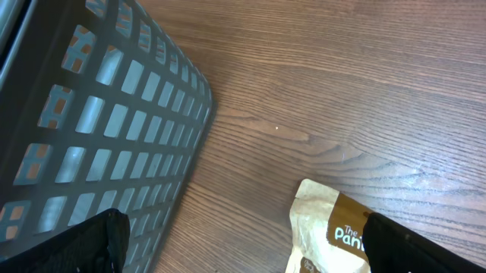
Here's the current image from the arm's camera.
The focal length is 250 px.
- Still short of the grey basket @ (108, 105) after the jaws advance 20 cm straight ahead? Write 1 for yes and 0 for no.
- 0
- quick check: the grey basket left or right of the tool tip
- Hmm, left.
